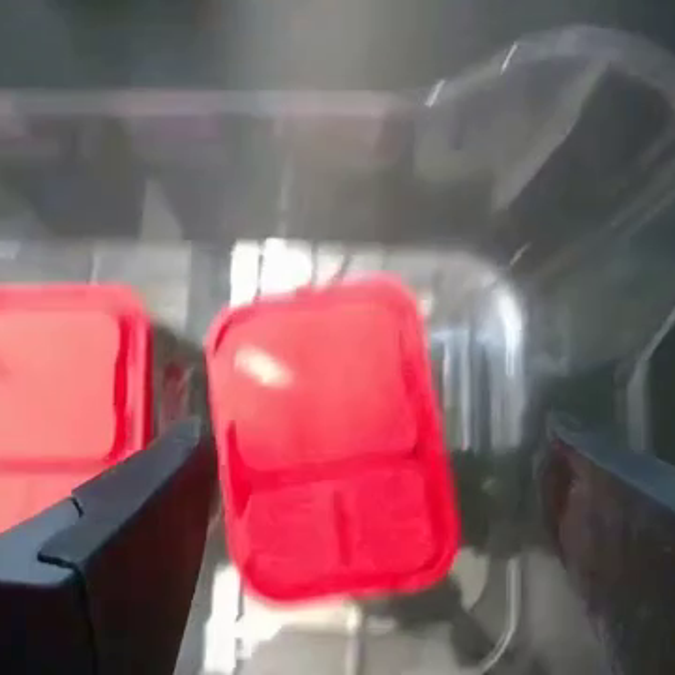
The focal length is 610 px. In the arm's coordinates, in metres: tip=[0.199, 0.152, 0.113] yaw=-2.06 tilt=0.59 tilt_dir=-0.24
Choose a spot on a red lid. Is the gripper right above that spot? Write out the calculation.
Red lid: pixel (334, 462)
Spot straight below the gripper: (380, 454)
Gap right in the image ≈ -0.009 m
Gap up in the image ≈ -0.002 m
Image right, in the arm's axes = (cos(yaw), sin(yaw)) = (cos(-2.06), sin(-2.06)) = (-0.470, -0.883)
Image up, in the arm's axes = (-sin(yaw), cos(yaw)) = (0.883, -0.470)
Move = gap right × image right + gap up × image up = -0.009 × (-0.470, -0.883) + (-0.002) × (0.883, -0.470) = (0.002, 0.009) m
Goal = tip + move = (0.199, 0.152) + (0.002, 0.009) = (0.201, 0.161) m
Length of the move = √(0.002² + 0.009²) = 0.009 m
Lined up (within 0.02 m)? 0.009 < 0.02, so yes
